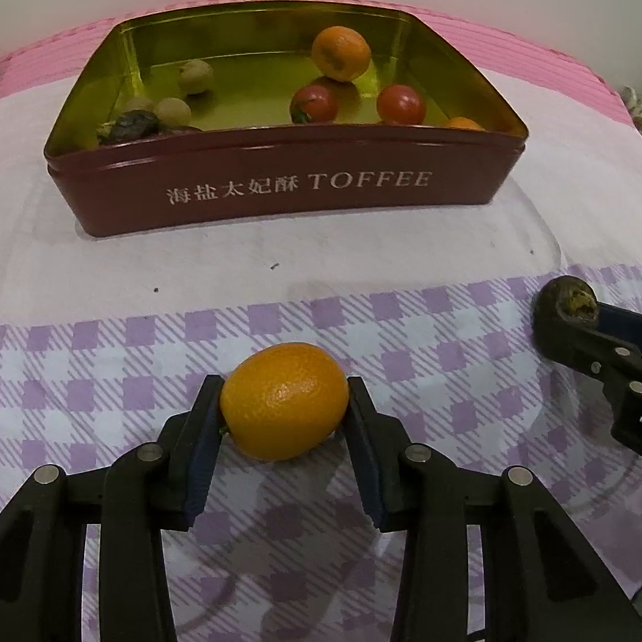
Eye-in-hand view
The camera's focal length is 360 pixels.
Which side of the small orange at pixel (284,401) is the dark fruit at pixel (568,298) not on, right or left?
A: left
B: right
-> A
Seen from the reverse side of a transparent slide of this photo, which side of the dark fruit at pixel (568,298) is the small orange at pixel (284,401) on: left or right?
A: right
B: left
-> A
